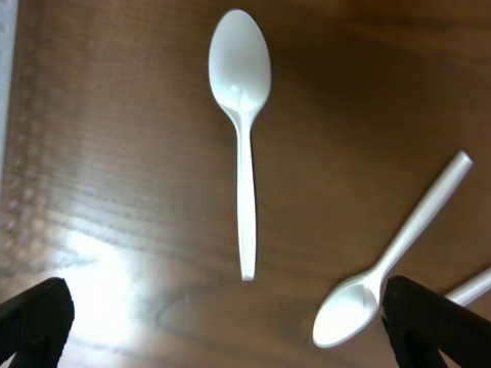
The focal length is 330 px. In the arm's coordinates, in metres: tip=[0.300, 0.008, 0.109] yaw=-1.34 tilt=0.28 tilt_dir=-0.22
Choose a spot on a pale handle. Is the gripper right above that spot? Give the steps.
Pale handle: at (450, 178)
Going straight down, the gripper lands at: (198, 203)
Error right in the picture: about 0.177 m
Error up in the picture: about 0.014 m
Picture right, in the arm's axes = (cos(yaw), sin(yaw)) = (cos(-1.34), sin(-1.34)) = (0.229, -0.973)
Picture up, in the arm's axes = (-sin(yaw), cos(yaw)) = (0.973, 0.229)
Move = error right * picture right + error up * picture up = 0.177 * (0.229, -0.973) + 0.014 * (0.973, 0.229) = (0.054, -0.169) m
New position = tip + move = (0.300, 0.008) + (0.054, -0.169) = (0.354, -0.161) m
Distance to move = sqrt(0.054^2 + (-0.169)^2) = 0.177 m
Lined up (within 0.02 m)? 0.177 >= 0.02, so no
